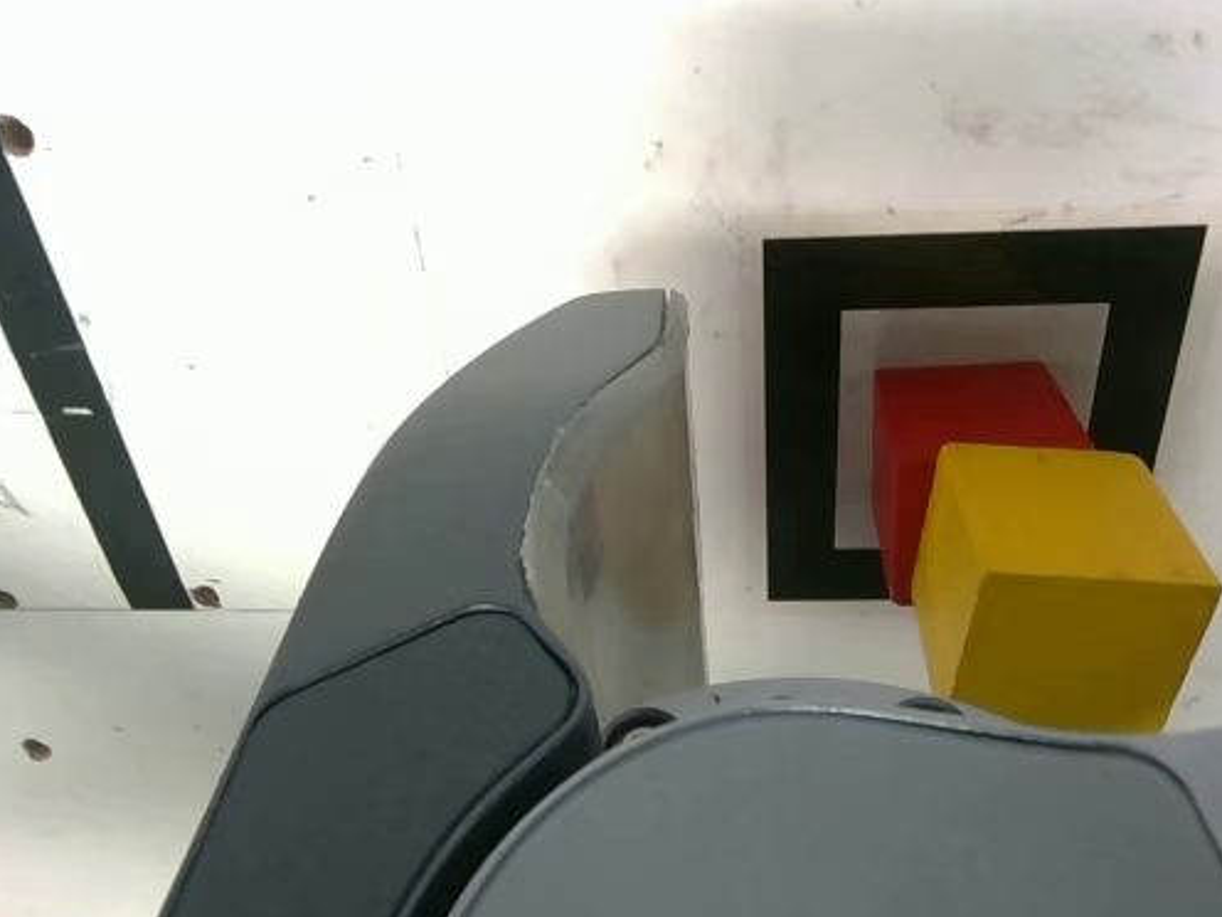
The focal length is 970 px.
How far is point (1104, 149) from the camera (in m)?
0.203
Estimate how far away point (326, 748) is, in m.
0.066
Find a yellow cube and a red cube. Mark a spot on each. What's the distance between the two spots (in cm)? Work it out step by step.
Yellow cube: pixel (1065, 575), depth ≈ 16.2 cm
Red cube: pixel (967, 415), depth ≈ 21.1 cm
Difference in the image plane ≈ 2.6 cm
Depth difference = 21.1 - 16.2 = 4.9 cm
Distance = sqrt(difference in the image plane^2 + depth difference^2) = sqrt(2.6^2 + 4.9^2) = 5.5 cm
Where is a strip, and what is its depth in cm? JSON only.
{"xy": [43, 368], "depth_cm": 24.5}
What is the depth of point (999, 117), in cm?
20.1
